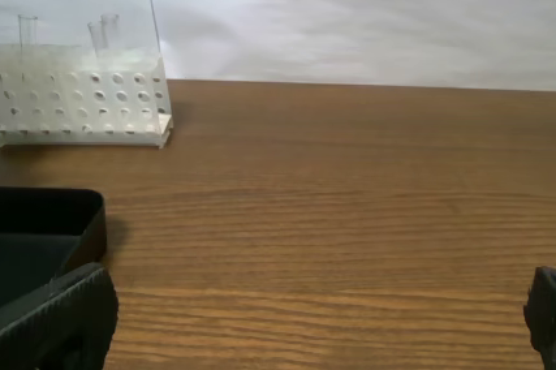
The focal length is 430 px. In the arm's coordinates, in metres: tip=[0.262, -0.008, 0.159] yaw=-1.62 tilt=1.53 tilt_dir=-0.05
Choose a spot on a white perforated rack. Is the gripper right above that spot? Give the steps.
White perforated rack: pixel (68, 98)
Where the gripper would land: below the image
Error right in the image ≈ -0.259 m
Error up in the image ≈ 0.330 m
Image right, in the arm's axes = (cos(yaw), sin(yaw)) = (cos(-1.62), sin(-1.62)) = (-0.049, -0.999)
Image up, in the arm's axes = (-sin(yaw), cos(yaw)) = (0.999, -0.049)
Move = error right · image right + error up · image up = -0.259 · (-0.049, -0.999) + 0.330 · (0.999, -0.049) = (0.342, 0.243) m
New position = tip + move = (0.262, -0.008) + (0.342, 0.243) = (0.604, 0.235) m
Length of the move = √(0.342² + 0.243²) = 0.420 m
Lined up (within 0.02 m)? 0.420 ≥ 0.02, so no
